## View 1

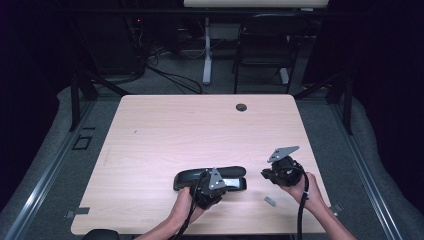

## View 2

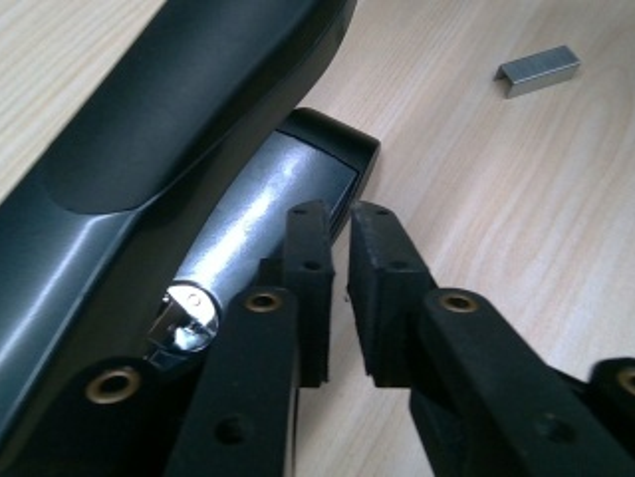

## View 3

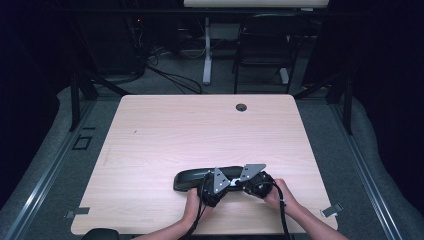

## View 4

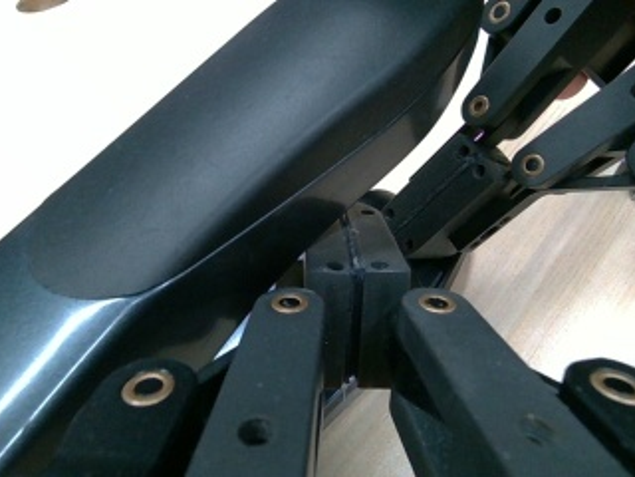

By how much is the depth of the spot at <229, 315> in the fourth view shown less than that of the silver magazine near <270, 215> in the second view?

3.7 inches

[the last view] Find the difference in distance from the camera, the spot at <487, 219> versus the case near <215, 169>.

2.0 inches

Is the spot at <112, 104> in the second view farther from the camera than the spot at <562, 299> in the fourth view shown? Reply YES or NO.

NO

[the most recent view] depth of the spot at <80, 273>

2.3 inches

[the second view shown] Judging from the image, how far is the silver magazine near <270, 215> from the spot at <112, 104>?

3.3 inches

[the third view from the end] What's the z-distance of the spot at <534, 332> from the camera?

6.2 inches

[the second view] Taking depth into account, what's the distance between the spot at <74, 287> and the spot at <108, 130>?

1.2 inches

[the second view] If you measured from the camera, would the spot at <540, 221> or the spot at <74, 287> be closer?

the spot at <74, 287>

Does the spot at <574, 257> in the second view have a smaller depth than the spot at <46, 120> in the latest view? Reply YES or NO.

YES

